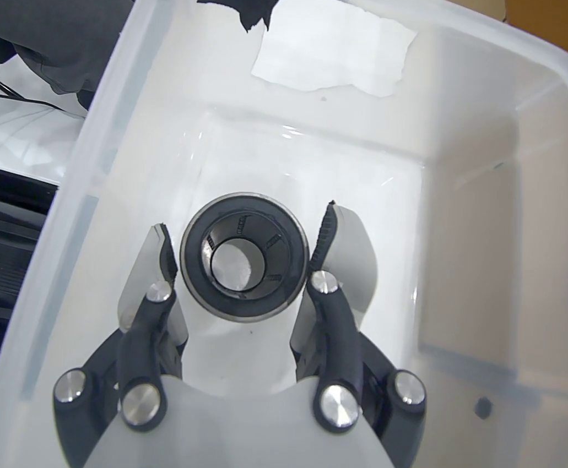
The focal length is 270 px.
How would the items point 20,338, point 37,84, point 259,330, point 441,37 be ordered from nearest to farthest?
1. point 20,338
2. point 441,37
3. point 259,330
4. point 37,84

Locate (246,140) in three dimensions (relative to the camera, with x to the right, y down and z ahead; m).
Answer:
(-0.028, -0.068, 0.186)

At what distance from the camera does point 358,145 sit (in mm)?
201

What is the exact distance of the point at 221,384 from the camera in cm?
15.7

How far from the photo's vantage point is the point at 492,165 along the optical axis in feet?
0.510

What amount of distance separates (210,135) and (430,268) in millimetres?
178

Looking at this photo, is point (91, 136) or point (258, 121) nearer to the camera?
point (91, 136)

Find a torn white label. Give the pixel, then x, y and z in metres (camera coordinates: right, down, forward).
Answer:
(333, 49), at (0.025, -0.093, 0.130)

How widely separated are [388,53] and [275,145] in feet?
0.290

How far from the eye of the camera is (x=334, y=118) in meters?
0.181

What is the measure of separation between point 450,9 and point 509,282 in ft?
0.412

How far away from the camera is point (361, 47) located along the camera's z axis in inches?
4.99

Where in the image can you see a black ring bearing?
[245,266]

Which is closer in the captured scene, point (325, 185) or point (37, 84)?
point (325, 185)

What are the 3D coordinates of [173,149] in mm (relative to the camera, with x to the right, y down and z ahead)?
(-76, -58, 170)

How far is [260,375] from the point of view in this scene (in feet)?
0.532

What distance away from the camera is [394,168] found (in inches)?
8.04

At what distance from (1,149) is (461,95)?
57.6 centimetres

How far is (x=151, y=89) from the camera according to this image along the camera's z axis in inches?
4.16
